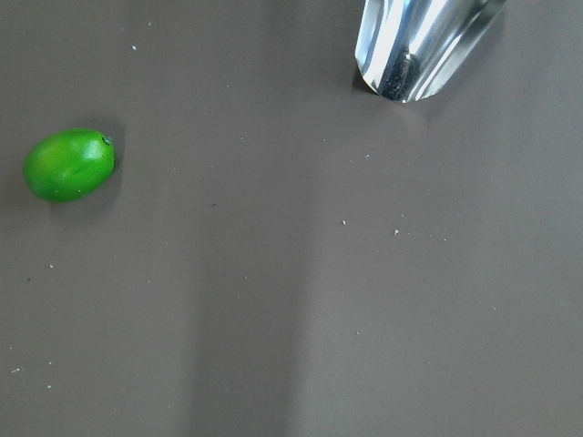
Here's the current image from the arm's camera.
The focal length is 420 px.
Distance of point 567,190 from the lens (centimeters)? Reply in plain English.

In this image, the depth of point 567,190 is roughly 31.0 centimetres.

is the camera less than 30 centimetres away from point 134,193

No.

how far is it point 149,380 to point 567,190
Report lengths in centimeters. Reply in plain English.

From point 149,380 to point 567,190 it is 36.3 centimetres.

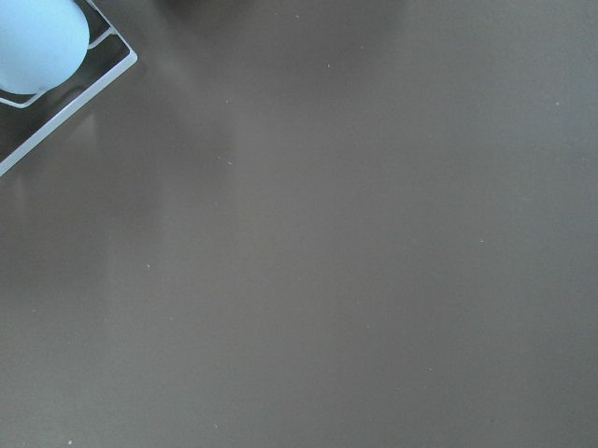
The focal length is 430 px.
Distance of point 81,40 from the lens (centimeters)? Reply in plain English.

In this image, the depth of point 81,40 is roughly 28.9 centimetres.

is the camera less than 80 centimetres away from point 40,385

Yes.

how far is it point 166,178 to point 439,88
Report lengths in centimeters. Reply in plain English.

From point 166,178 to point 439,88 it is 24.6 centimetres.

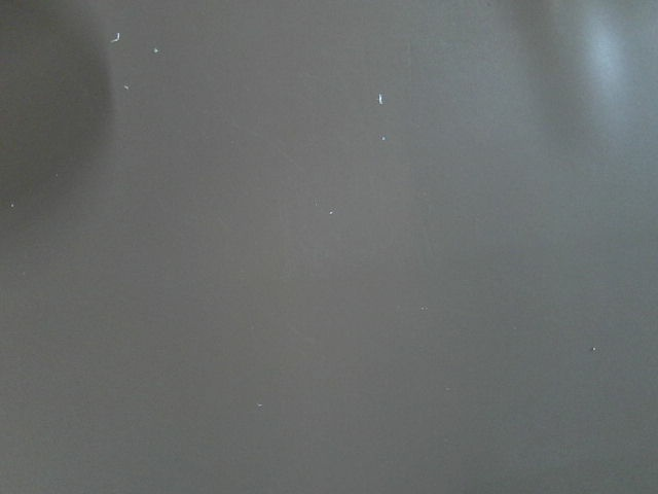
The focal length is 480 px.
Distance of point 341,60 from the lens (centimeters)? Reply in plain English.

In this image, the depth of point 341,60 is roughly 34.0 centimetres.

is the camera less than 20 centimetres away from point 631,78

No.

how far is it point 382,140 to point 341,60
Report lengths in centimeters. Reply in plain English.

From point 382,140 to point 341,60 it is 6.4 centimetres.

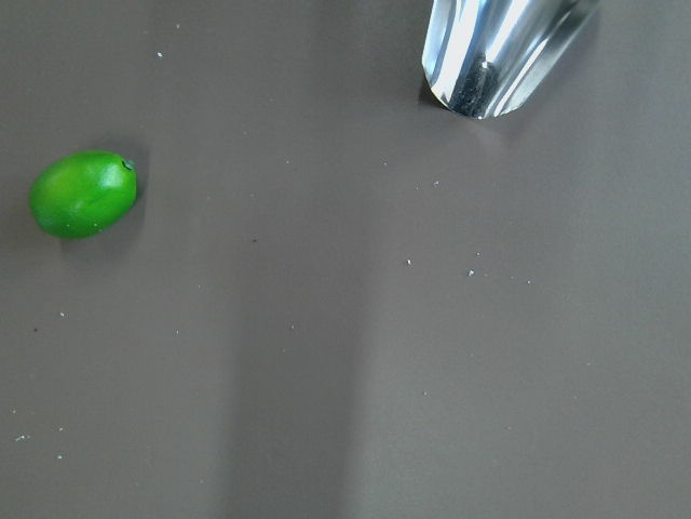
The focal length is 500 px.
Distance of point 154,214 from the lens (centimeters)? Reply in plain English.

In this image, the depth of point 154,214 is roughly 35.4 centimetres.

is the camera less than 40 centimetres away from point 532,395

Yes.

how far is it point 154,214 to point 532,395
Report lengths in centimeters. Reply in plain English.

From point 154,214 to point 532,395 it is 28.5 centimetres.

